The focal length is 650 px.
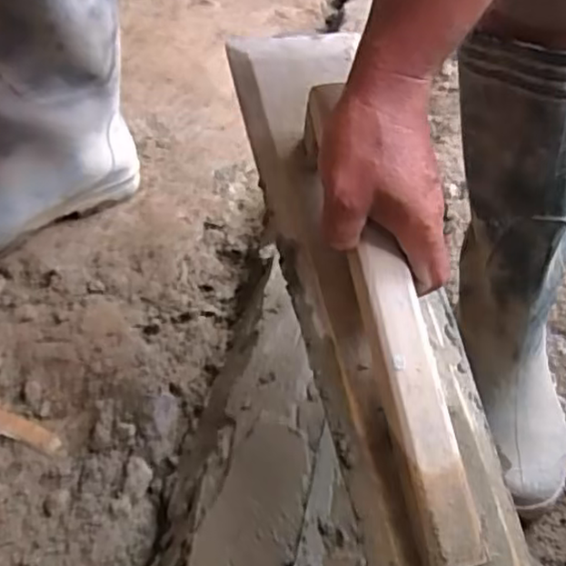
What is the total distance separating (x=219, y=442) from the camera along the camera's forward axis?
56.6 cm

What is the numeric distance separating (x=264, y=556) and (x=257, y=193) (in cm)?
48.7

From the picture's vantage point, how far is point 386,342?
386 millimetres

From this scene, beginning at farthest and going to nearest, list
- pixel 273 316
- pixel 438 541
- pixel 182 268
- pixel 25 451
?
pixel 182 268
pixel 273 316
pixel 25 451
pixel 438 541

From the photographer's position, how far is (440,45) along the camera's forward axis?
0.356 m

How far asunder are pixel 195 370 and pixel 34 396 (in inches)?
5.75

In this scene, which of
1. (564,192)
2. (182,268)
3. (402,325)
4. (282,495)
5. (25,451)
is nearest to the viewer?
(402,325)

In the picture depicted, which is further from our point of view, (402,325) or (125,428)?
(125,428)

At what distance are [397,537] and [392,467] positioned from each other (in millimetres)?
41

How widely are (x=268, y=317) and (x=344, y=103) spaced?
317mm

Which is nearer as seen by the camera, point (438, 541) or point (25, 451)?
point (438, 541)

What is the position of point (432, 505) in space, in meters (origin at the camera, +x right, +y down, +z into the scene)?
(0.084, 0.125, 0.346)

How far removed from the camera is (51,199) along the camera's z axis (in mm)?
720

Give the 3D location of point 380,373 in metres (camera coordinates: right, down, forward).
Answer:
(0.060, 0.056, 0.391)

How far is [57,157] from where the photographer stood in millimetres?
709

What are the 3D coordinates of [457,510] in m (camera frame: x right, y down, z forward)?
(0.098, 0.128, 0.346)

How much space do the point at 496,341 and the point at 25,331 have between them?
1.486 feet

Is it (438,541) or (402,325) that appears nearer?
(438,541)

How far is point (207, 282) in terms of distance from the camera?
0.745 metres

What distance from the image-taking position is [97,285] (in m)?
0.712

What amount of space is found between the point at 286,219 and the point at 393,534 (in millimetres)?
236

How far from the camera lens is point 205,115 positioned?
3.113 ft

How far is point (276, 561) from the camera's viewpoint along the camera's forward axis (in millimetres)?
488
